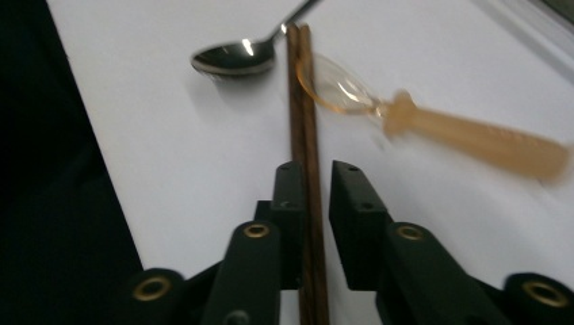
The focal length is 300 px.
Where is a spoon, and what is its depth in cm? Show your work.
Location: (528, 155)
Endpoints: (296, 75), (562, 172)
Apparent size = √((562 - 296)² + (172 - 75)²) = 283 px
True size ≈ 12.8 cm
Depth = focal length · true size / apparent size = 300 · 12.8 / 283 = 13.6 cm
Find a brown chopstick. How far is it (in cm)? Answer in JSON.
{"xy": [313, 305], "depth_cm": 11.4}
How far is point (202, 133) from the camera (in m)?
0.15
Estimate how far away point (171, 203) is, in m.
0.13
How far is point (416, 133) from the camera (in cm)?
14.7
